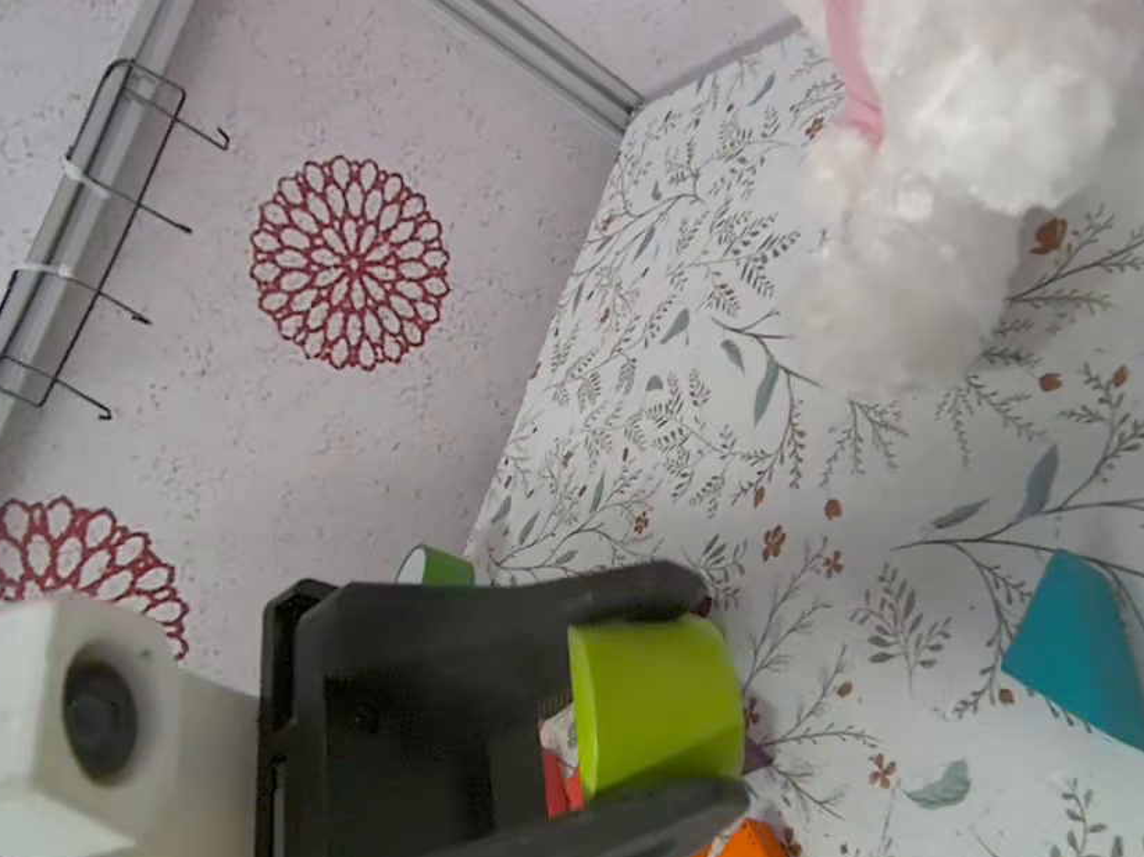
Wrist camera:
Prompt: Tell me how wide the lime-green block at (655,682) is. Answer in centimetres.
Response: about 3.1 centimetres

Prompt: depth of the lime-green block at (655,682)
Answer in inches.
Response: about 6.9 inches

